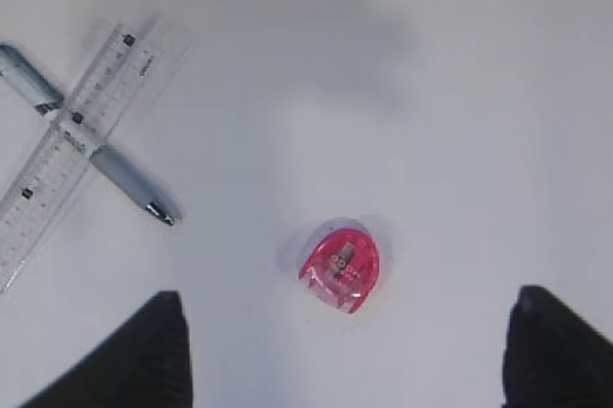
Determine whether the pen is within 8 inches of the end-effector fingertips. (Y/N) N
